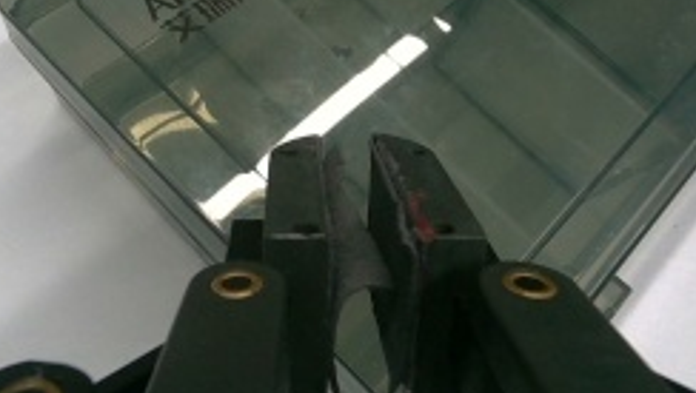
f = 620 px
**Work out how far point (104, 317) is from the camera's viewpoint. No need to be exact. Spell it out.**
fifteen centimetres

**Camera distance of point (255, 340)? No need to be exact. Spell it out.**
six centimetres

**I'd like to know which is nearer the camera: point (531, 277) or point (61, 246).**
point (531, 277)

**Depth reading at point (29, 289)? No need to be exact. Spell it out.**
fifteen centimetres

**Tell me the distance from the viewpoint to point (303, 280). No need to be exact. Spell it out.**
eight centimetres

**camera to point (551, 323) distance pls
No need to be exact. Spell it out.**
seven centimetres

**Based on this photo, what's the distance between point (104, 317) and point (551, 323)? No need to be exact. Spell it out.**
twelve centimetres

